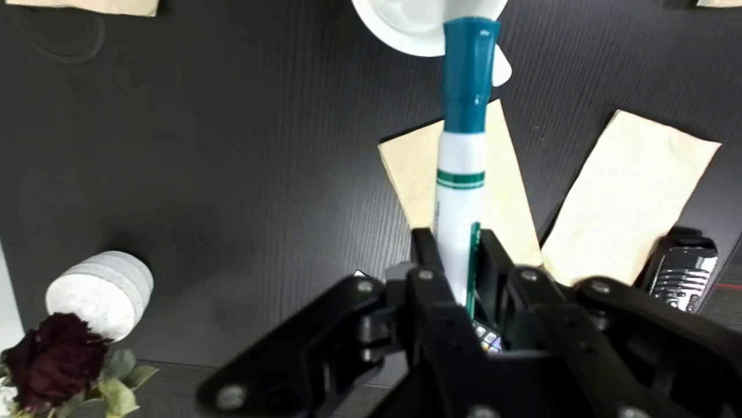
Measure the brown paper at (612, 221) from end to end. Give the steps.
True span ≈ 15.8 cm
Endpoints: (580, 279), (668, 126)
Apparent span = sqrt((668 - 580)^2 + (279 - 126)^2) = 177 px
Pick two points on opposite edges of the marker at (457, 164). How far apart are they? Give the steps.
True span ≈ 1.6 cm
Endpoints: (437, 163), (485, 167)
Apparent span = sqrt((485 - 437)^2 + (167 - 163)^2) = 48 px
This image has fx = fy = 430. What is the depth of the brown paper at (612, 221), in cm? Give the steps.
Distance = focal length * true span / apparent span = 430 * 15.8 / 177 = 38.4 cm
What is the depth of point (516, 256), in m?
0.41
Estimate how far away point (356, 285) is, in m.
0.12
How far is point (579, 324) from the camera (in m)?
0.10
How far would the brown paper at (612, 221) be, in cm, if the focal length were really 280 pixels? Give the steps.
Distance = focal length * true span / apparent span = 280 * 15.8 / 177 = 25.0 cm
